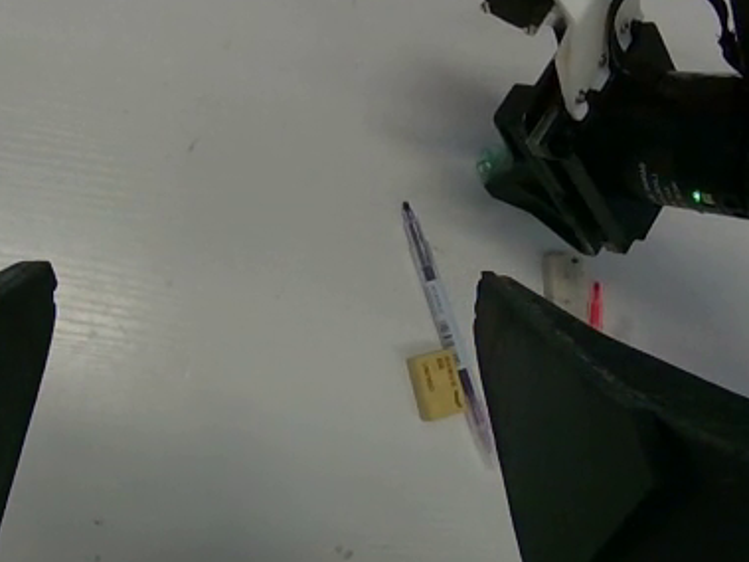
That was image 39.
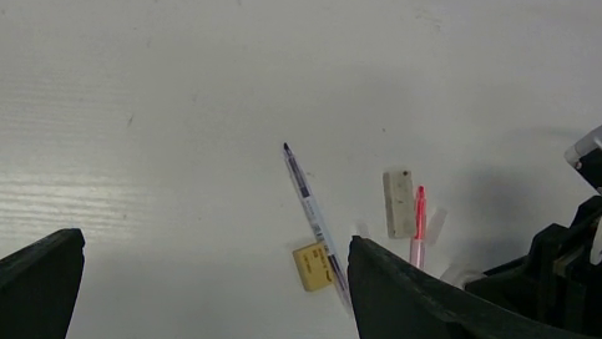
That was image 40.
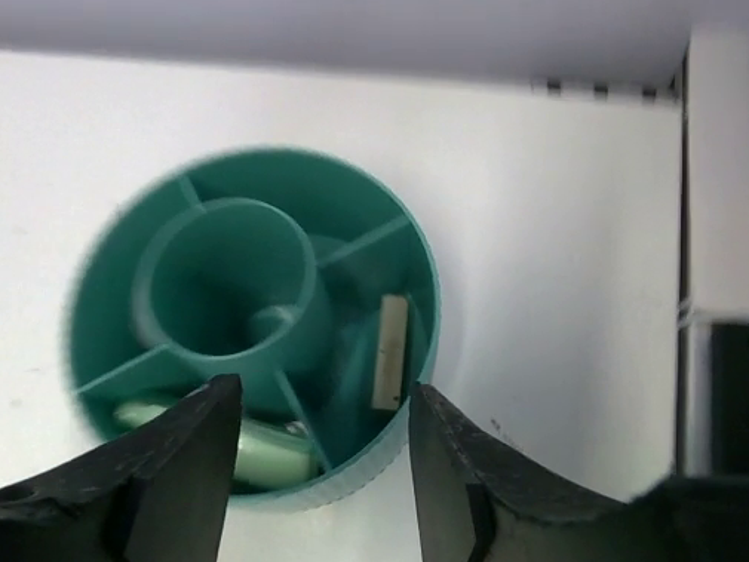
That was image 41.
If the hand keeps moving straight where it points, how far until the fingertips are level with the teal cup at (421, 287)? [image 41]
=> The remaining forward travel before the fingers are even with the teal cup at (421, 287) is 8.3 centimetres.
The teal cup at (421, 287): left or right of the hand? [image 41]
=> Relative to the gripper, the teal cup at (421, 287) is on the right.
